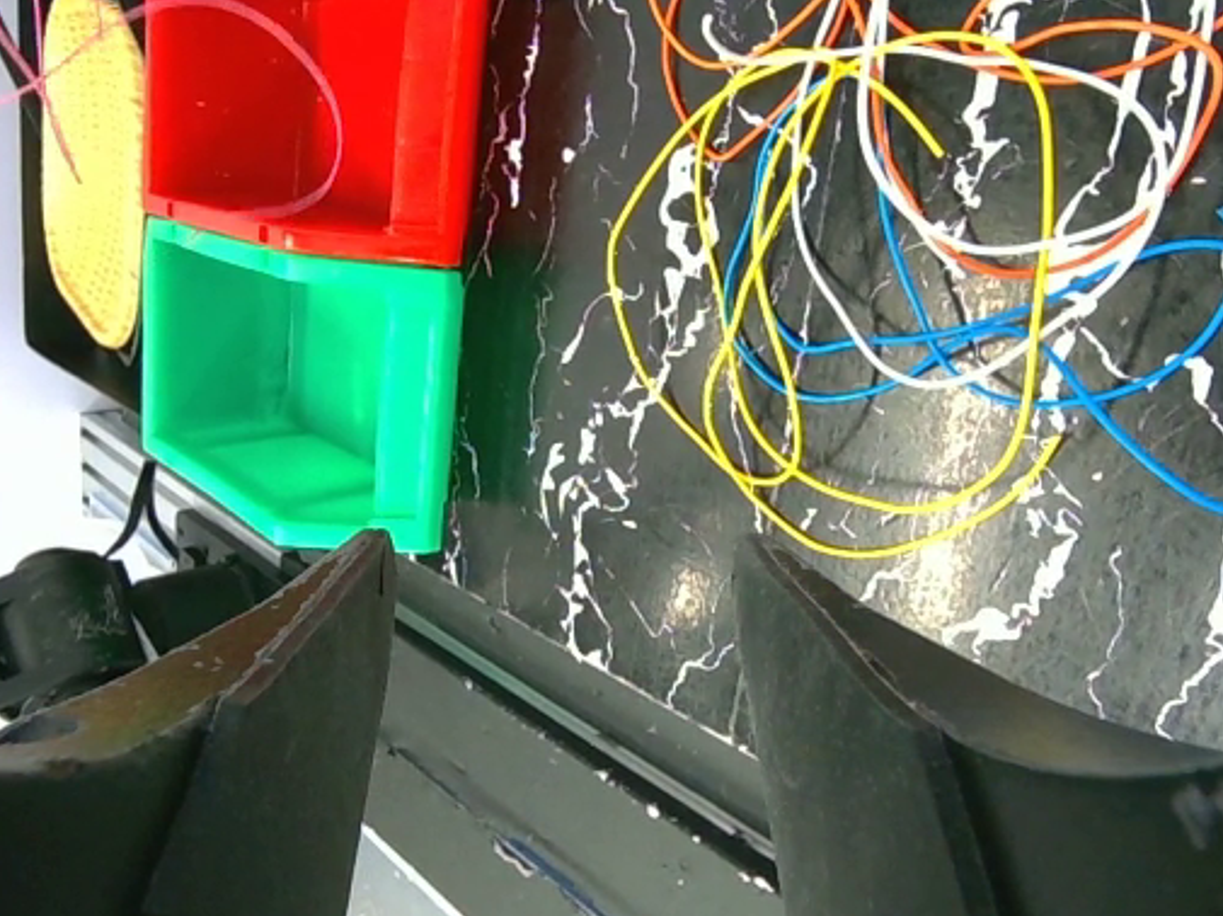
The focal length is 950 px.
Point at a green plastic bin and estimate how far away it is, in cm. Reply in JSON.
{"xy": [299, 371], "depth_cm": 51.7}
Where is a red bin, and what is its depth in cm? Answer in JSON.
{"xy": [383, 3], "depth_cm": 42.2}
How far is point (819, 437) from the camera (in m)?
0.297
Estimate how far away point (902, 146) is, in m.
0.268
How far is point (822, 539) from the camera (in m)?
0.301
